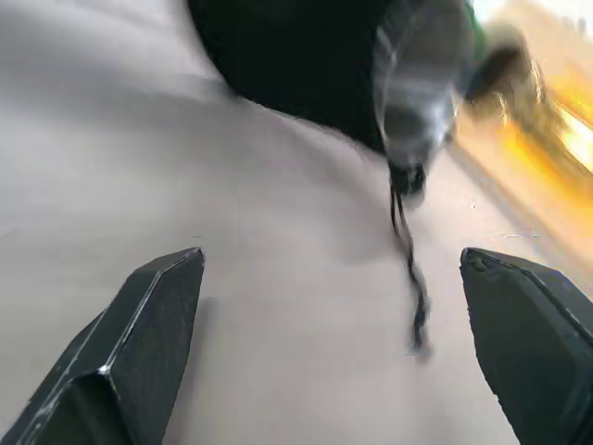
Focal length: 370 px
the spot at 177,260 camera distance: 8.3 cm
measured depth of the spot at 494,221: 26.2 cm
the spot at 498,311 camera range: 8.0 cm
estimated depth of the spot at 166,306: 7.4 cm
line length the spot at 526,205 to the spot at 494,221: 5.6 cm
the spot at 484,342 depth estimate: 8.5 cm
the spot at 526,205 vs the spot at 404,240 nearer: The spot at 404,240
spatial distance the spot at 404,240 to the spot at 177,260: 13.1 cm
